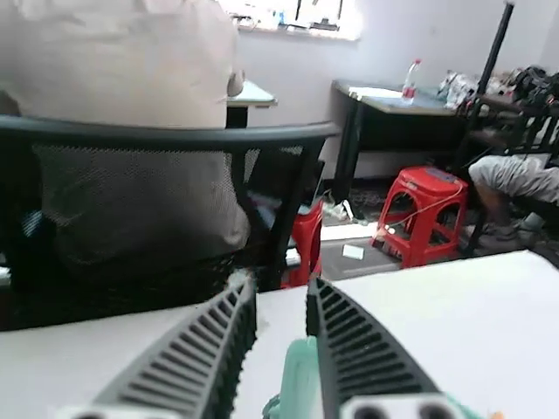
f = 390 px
> Check whether the distance from the camera to the dark desk located at (393,99) exceeds 10 feet.
No.
> Check whether the distance from the camera to the pale wall located at (297,61) exceeds 20 feet.
No.
> Check whether the distance from the camera to the spot at pixel (522,390) exceeds 2 feet.
No.
> Check whether the distance from the camera to the red stool located at (424,214) exceeds 9.2 feet.
No.
